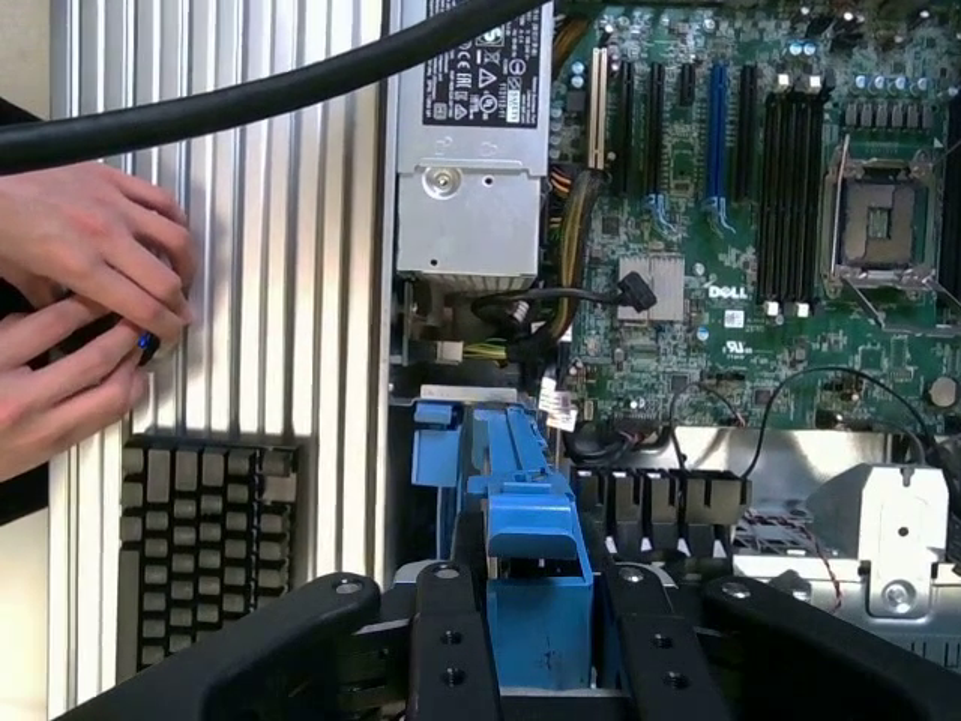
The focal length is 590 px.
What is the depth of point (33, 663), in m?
0.466
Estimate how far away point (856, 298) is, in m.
0.380
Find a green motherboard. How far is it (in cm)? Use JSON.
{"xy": [786, 269], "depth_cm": 40.6}
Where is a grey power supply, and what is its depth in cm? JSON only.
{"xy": [475, 105], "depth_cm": 25.7}
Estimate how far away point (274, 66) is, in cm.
42.1
